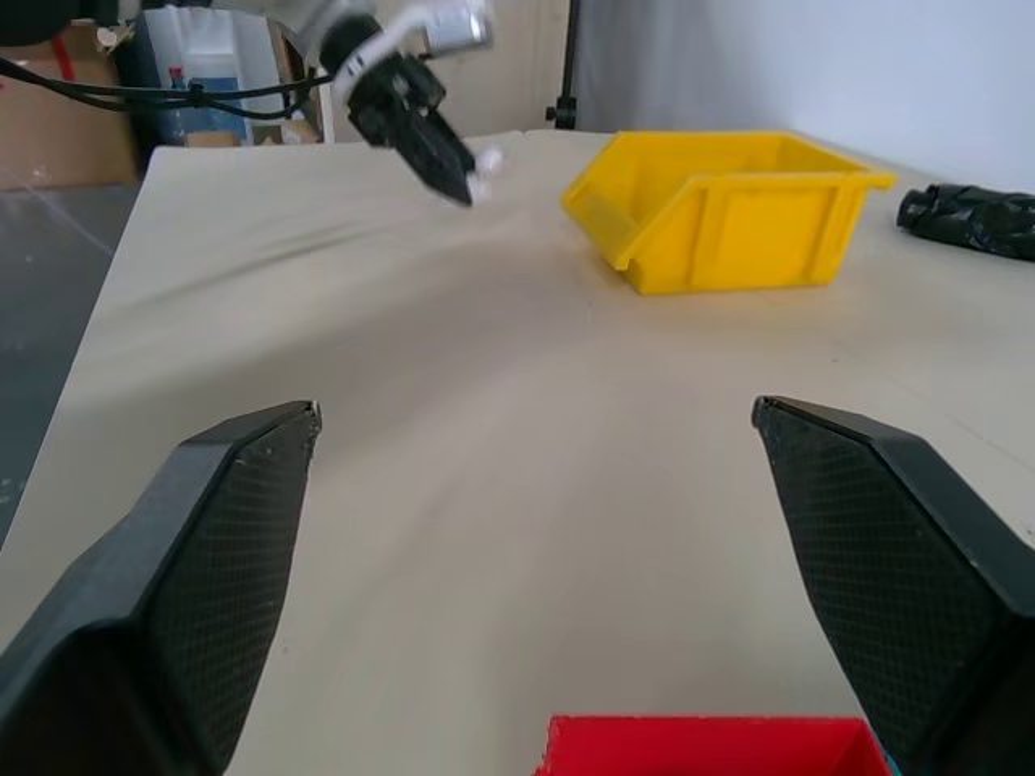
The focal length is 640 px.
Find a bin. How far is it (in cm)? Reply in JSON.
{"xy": [688, 210], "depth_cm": 37.1}
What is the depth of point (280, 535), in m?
0.08
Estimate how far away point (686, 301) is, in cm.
41.0
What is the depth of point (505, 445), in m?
0.28
